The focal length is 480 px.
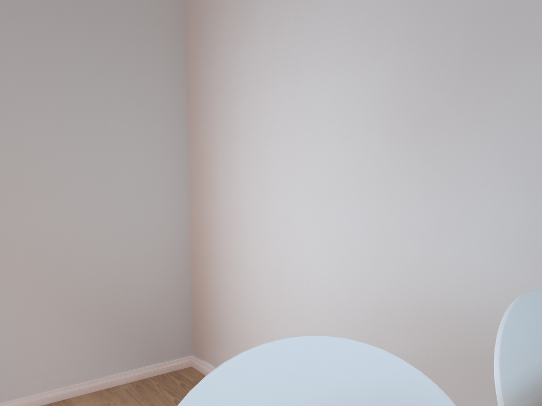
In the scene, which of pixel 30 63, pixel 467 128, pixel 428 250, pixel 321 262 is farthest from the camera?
pixel 30 63

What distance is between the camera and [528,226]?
1263 millimetres

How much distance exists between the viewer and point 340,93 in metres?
1.78

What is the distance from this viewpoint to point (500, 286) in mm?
1329

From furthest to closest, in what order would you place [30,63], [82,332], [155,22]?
[155,22]
[82,332]
[30,63]

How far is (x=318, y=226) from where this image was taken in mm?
1910

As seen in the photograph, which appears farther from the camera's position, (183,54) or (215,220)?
(183,54)

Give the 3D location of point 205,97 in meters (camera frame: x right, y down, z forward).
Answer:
(-0.36, -0.58, 2.60)

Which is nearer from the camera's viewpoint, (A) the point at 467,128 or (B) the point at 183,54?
(A) the point at 467,128

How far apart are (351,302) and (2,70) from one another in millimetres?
1889

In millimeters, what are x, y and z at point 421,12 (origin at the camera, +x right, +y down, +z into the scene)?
(463, -589, 1491)

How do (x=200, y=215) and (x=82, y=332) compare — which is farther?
(x=200, y=215)

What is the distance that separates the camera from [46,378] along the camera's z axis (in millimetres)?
2352

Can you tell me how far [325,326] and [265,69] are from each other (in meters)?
1.14

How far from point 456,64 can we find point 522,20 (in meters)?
0.20

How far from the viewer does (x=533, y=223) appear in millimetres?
1253

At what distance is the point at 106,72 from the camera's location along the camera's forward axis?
98.0 inches

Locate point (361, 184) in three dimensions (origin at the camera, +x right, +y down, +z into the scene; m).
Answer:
(0.32, -0.06, 1.72)

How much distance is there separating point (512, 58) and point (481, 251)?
1.73 feet

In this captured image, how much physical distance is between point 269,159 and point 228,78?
542mm

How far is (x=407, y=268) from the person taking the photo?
1.57m

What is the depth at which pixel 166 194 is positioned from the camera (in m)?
2.71

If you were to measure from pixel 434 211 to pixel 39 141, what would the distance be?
1.85m
